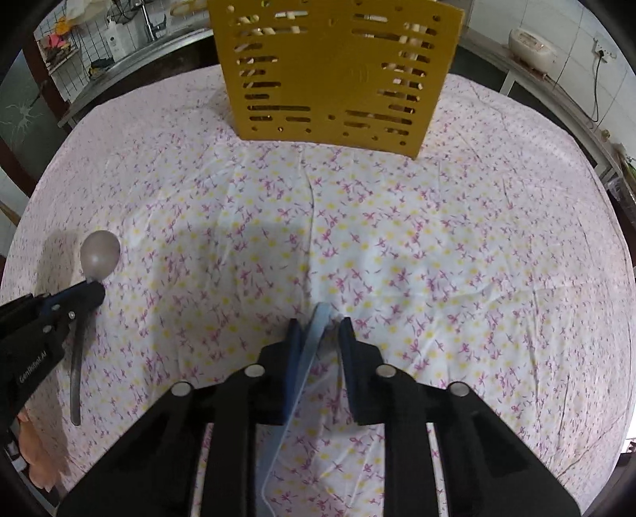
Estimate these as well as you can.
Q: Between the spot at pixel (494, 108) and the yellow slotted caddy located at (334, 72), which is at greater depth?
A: the spot at pixel (494, 108)
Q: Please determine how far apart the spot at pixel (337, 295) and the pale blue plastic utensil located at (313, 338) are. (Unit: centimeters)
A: 2.7 centimeters
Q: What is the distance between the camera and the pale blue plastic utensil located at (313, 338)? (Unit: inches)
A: 4.8 inches
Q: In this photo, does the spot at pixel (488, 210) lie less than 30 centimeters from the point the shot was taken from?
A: yes
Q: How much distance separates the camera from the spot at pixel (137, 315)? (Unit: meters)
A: 0.126 meters
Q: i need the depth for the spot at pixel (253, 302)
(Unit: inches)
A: 5.1 inches
